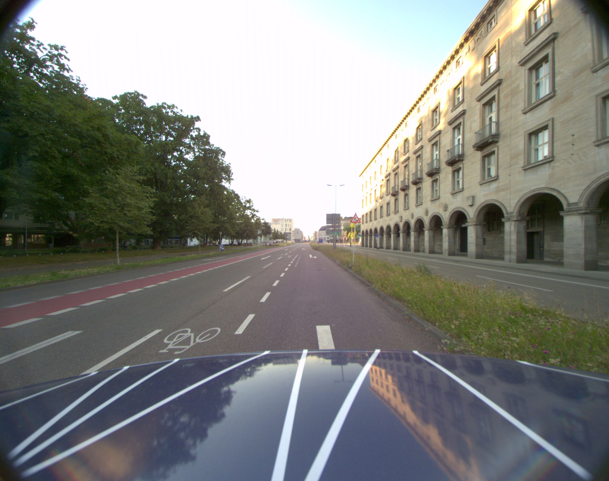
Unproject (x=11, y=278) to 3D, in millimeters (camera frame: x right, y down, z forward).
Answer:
(-14340, 1716, 10413)

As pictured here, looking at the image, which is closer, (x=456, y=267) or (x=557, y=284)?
(x=557, y=284)

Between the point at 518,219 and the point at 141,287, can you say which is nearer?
the point at 141,287

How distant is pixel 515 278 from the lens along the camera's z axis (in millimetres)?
10439

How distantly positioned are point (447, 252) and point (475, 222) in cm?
474

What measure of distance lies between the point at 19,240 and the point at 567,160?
75.7 metres

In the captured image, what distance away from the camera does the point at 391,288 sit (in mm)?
5629

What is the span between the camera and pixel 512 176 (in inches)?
602

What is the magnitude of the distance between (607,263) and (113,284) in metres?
26.8

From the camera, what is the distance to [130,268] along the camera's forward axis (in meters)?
13.6

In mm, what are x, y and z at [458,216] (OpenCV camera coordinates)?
(18428, -3202, 25890)

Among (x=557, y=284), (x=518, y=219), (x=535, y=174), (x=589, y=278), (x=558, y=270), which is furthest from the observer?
(x=518, y=219)

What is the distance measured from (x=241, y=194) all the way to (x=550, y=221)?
2494 inches

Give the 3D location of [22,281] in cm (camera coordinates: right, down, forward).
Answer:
(-1261, 173, 952)

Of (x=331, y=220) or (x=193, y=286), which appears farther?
(x=331, y=220)

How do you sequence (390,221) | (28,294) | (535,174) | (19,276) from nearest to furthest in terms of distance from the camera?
(28,294) → (19,276) → (535,174) → (390,221)

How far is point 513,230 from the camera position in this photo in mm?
15315

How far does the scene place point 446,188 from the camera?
2257 centimetres

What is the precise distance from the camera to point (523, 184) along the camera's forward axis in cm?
1451

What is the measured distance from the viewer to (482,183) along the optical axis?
1787 cm

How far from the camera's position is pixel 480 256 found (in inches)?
735

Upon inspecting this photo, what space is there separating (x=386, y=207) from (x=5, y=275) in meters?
43.2

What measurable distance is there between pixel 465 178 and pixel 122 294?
25.7 metres
